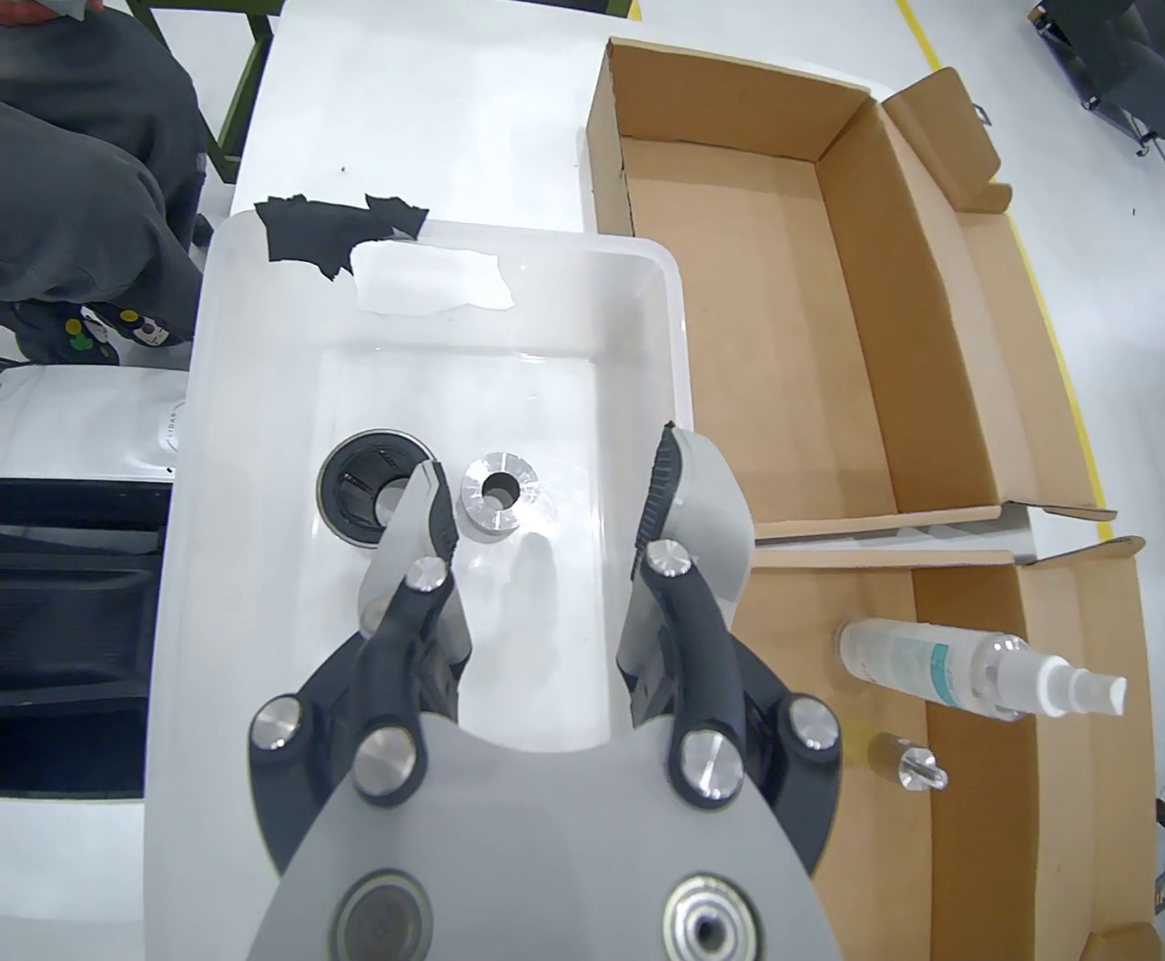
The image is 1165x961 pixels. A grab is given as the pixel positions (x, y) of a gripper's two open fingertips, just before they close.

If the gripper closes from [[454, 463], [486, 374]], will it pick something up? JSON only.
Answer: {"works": false, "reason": "finger_hits_object"}

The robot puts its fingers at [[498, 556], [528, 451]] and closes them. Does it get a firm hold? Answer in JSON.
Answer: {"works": true}

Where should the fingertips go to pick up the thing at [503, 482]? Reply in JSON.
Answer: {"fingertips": [[497, 437], [498, 562]]}

